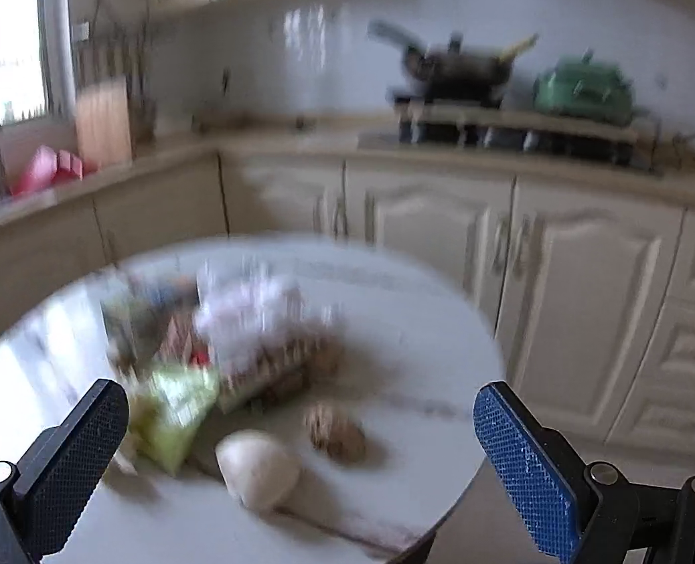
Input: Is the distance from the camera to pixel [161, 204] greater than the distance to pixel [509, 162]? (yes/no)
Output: Yes.
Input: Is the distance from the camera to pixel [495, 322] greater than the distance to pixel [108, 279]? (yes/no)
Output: Yes.
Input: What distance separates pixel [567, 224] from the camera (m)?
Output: 0.813 m.
